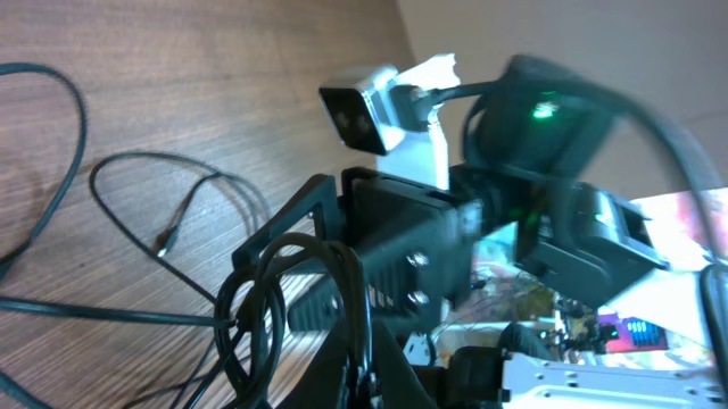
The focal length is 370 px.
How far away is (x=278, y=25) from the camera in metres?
0.446

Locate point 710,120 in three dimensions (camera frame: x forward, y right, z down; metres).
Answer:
(0.660, 0.624, -0.153)

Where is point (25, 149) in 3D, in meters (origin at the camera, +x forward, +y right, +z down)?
(0.222, -0.206, -0.034)

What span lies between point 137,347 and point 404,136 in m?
0.231

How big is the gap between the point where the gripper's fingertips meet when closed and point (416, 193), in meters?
0.105

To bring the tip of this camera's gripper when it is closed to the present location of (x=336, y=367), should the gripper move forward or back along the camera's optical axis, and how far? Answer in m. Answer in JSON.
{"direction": "back", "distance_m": 0.029}

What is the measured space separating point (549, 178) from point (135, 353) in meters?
0.291

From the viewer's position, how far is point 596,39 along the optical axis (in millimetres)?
681

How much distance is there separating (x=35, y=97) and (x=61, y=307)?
0.133 m

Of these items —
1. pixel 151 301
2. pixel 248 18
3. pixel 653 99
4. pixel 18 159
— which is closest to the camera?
pixel 18 159

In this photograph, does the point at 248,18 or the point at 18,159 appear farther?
the point at 248,18

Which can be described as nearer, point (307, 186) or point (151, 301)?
point (307, 186)

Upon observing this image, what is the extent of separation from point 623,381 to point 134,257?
1.462ft

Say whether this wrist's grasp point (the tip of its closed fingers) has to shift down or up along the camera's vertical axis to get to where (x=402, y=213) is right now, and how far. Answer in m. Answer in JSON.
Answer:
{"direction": "up", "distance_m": 0.030}

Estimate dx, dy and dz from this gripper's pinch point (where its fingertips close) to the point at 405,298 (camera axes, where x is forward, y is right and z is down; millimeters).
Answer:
(84, 21, 11)

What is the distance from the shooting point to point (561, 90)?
0.190m

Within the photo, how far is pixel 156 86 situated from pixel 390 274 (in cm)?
25.5

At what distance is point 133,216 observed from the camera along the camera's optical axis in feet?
0.876

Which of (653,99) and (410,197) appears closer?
(410,197)

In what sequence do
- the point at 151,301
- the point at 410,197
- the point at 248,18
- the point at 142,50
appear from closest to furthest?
the point at 410,197
the point at 151,301
the point at 142,50
the point at 248,18

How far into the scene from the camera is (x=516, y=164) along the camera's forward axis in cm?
21.3

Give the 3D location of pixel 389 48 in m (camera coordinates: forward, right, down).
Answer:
(0.719, 0.049, -0.308)

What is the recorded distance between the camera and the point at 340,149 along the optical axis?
0.510m

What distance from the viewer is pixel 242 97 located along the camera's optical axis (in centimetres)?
37.7

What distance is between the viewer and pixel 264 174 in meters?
0.384

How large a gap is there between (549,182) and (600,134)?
35mm

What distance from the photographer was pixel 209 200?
0.323 meters
